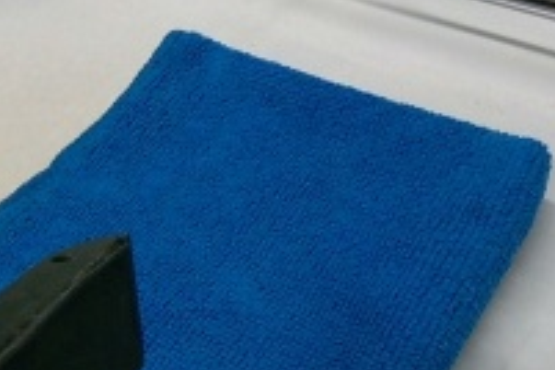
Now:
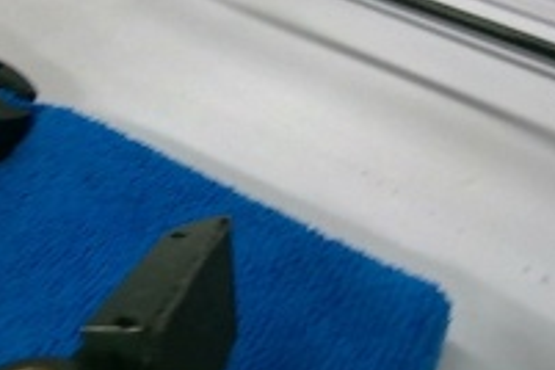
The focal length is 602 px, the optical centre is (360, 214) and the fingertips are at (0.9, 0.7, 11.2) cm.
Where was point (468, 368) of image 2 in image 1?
out of view
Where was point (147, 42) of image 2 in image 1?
[302, 27]
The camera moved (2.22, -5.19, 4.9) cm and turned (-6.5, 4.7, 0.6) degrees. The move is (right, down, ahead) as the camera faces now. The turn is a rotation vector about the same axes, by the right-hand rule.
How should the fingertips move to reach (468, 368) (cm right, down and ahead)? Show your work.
In image 1: out of view, so can't triangulate
Depth ≈ 12.5 cm
Right of the camera = (x - centre x) · depth / focal length = (468 - 360) · 12.5 / 602 = 2.2 cm
Down from the camera = (y - centre y) · depth / focal length = (368 - 214) · 12.5 / 602 = 3.2 cm
From the fingertips = (right, down, depth) - fingertips = (2.2, 3.2, 12.5) - (0.9, 0.7, 11.2) = (1.3, 2.5, 1.3) cm
Would the fingertips close on that exact spot? no
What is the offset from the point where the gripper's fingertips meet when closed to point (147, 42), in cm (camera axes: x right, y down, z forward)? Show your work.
In image 1: (302, 27)
Lens distortion: small
Corrected for the turn = (302, 27) rotated by (6.5, -4.7, -0.6) degrees = (245, -53)
Shift in x = 245 - 147 = 98 px
Pixels from centre = 245 - 360 = -115 px
Depth = (focal length · move right - pixels from centre · move ahead) / shift = (602 · 2.22 - (-115) · 4.9) / 98 = (1336.44 - (-563.5)) / 98 = 1899.94 / 98 = 19.4 cm
Right of the camera = (x - centre x) · depth / focal length = (147 - 360) · 19.4 / 602 = -6.9 cm
Down from the camera = (y - centre y) · depth / focal length = (42 - 214) · 19.4 / 602 = -5.5 cm
From the fingertips = (right, down, depth) - fingertips = (-6.9, -5.5, 19.4) - (0.9, 0.7, 11.2) = (-7.8, -6.2, 8.2) cm
Would the fingertips close on that exact spot? no
